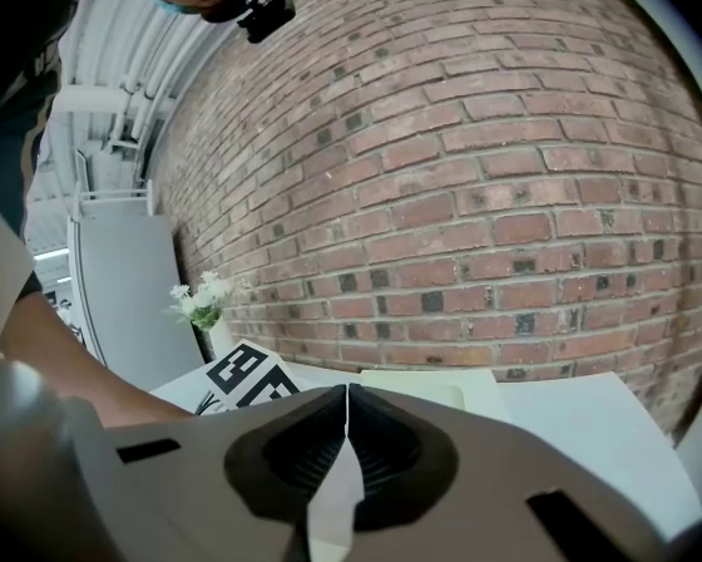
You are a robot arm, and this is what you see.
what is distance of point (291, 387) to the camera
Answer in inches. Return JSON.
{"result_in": 6.1}

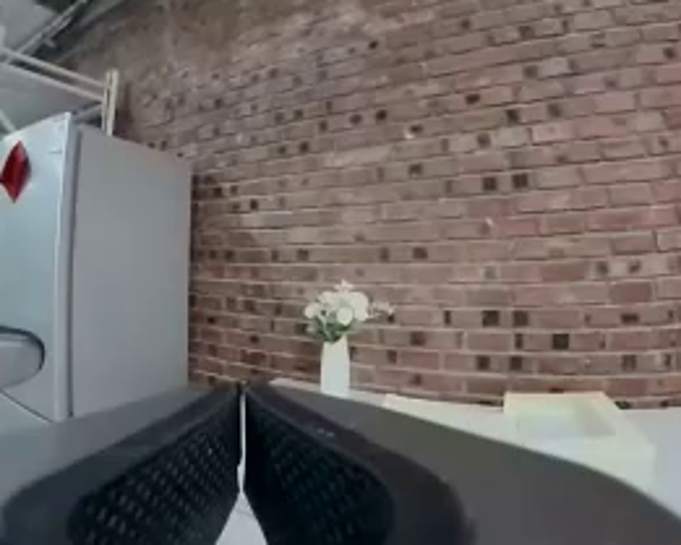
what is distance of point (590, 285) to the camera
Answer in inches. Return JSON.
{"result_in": 37.9}

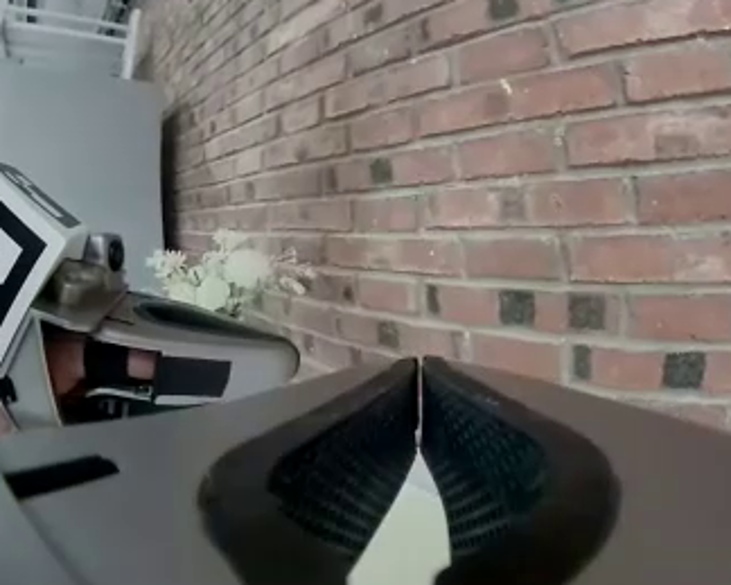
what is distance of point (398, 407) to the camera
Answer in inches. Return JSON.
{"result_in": 4.3}

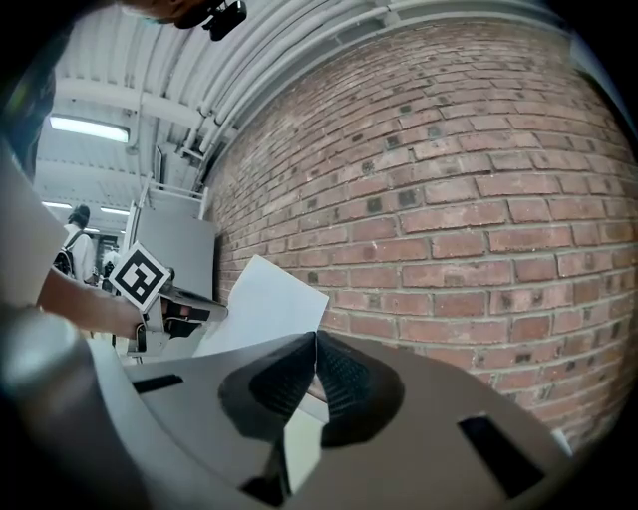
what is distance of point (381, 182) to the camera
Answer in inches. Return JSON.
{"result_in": 13.3}

